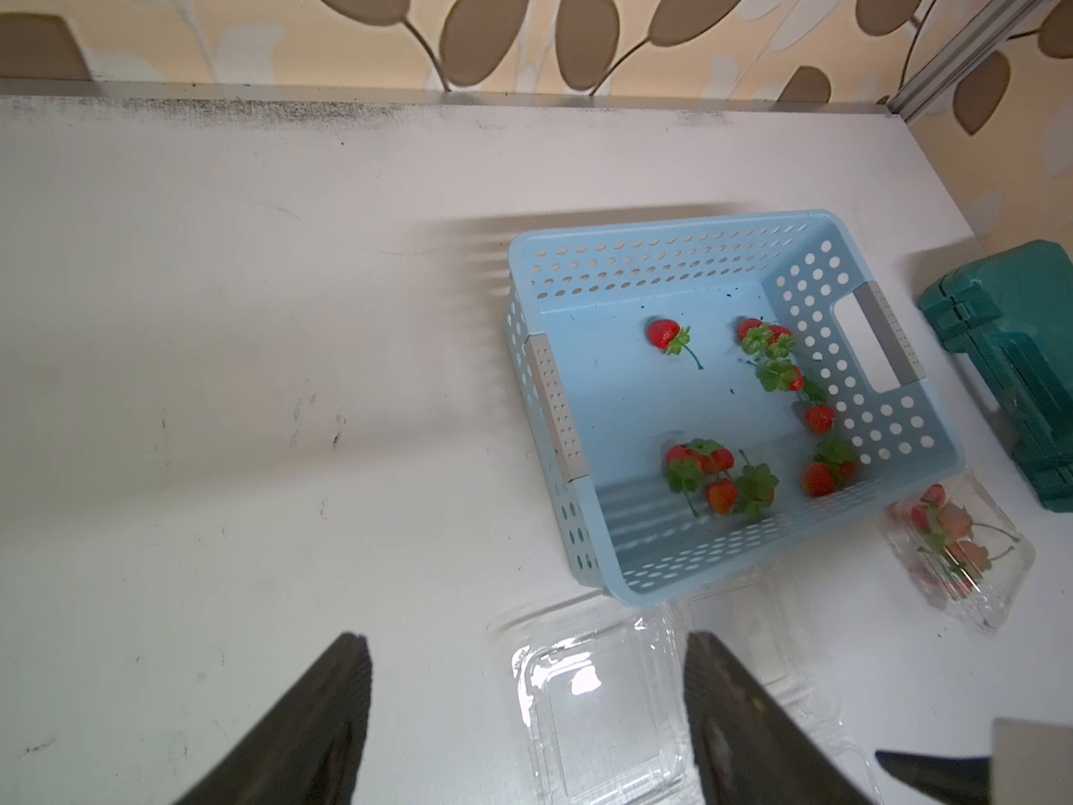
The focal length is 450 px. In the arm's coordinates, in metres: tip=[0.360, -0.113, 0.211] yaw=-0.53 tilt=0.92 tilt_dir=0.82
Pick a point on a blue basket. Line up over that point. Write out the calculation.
Blue basket: at (556, 412)
Where the gripper would land: (437, 628)
Gap right in the picture ≈ 0.048 m
Gap up in the picture ≈ 0.102 m
Picture right, in the arm's axes = (cos(yaw), sin(yaw)) = (cos(-0.53), sin(-0.53)) = (0.863, -0.506)
Picture up, in the arm's axes = (-sin(yaw), cos(yaw)) = (0.506, 0.863)
Move = gap right · picture right + gap up · picture up = 0.048 · (0.863, -0.506) + 0.102 · (0.506, 0.863) = (0.093, 0.064) m
Target = tip + move = (0.360, -0.113) + (0.093, 0.064) = (0.453, -0.049) m
Distance to move = √(0.093² + 0.064²) = 0.113 m
Lined up already (within 0.02 m)? 0.113 ≥ 0.02, so no
